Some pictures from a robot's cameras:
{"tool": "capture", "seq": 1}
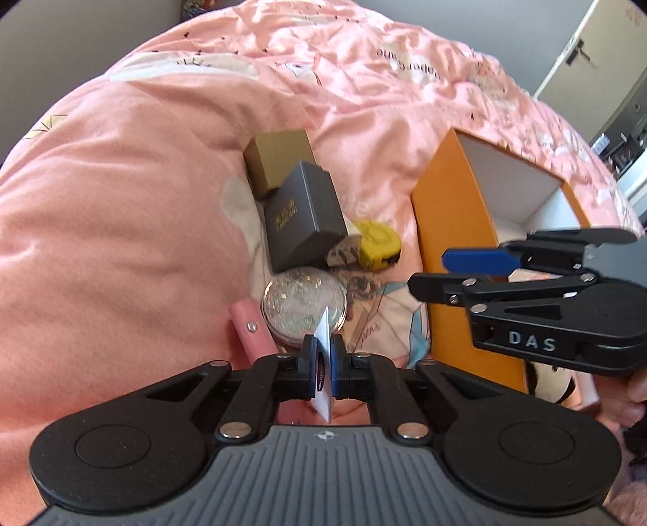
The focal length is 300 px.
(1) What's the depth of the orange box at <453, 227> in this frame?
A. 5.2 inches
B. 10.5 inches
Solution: B.
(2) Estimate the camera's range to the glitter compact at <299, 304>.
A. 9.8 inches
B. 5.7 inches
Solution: A.
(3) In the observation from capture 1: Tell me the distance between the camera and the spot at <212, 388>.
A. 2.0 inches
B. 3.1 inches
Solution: B.
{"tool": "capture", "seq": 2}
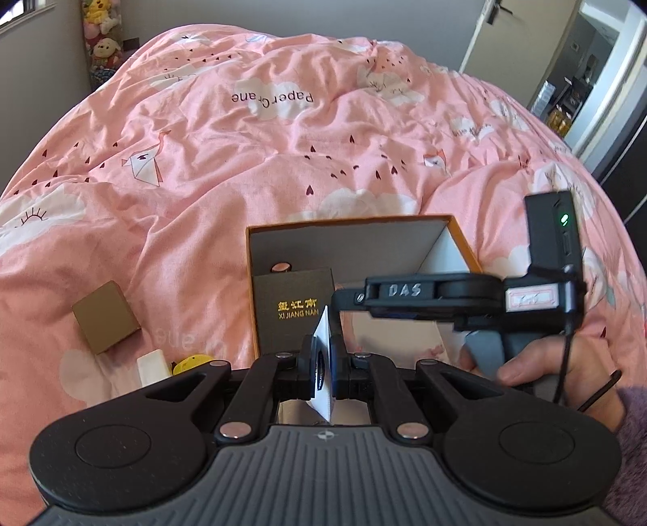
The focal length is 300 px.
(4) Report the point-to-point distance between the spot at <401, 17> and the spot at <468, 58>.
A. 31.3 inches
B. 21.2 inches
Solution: B.
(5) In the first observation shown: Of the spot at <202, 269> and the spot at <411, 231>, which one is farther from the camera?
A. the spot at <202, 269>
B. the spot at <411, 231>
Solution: B.
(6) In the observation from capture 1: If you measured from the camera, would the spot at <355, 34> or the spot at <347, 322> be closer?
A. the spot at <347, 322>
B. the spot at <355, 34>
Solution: A.
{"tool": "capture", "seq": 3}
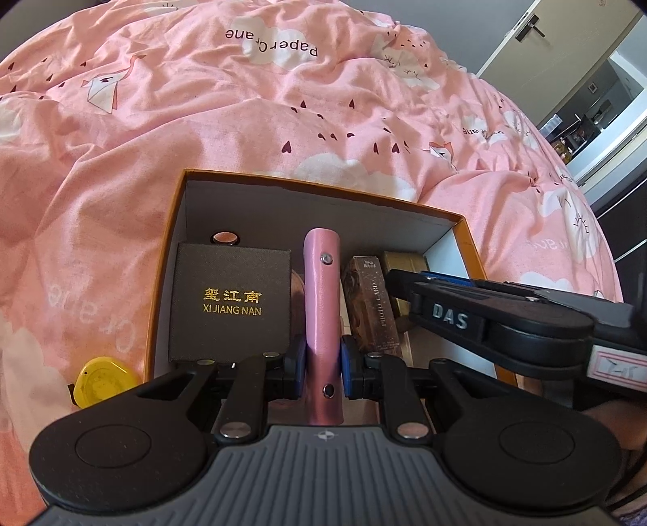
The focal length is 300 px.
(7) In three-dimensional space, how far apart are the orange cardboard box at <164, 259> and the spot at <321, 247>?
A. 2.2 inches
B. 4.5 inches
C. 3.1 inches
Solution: C.
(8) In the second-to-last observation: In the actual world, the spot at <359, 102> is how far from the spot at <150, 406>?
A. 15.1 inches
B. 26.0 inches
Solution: B.
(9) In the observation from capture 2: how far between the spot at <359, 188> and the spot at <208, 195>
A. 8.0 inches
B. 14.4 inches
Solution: A.
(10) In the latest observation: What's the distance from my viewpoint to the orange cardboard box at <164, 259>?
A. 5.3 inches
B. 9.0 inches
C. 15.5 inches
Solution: A.
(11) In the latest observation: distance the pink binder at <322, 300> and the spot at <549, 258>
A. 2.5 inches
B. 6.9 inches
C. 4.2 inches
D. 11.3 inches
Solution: D.
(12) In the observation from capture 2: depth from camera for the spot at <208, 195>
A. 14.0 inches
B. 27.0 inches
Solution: A.
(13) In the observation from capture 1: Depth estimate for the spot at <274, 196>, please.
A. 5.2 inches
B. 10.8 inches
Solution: B.
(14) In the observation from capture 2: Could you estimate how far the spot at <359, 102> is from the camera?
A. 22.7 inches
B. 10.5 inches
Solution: A.
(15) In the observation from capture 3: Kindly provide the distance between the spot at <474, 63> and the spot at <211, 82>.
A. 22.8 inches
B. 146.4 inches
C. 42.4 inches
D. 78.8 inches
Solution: D.
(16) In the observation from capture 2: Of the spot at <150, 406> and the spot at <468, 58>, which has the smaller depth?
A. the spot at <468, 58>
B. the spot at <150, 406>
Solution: B.
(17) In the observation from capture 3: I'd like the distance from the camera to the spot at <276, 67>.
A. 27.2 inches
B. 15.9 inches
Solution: B.
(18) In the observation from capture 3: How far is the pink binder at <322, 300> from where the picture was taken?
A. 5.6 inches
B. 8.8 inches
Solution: A.
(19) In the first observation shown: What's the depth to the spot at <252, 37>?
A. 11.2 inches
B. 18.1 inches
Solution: B.
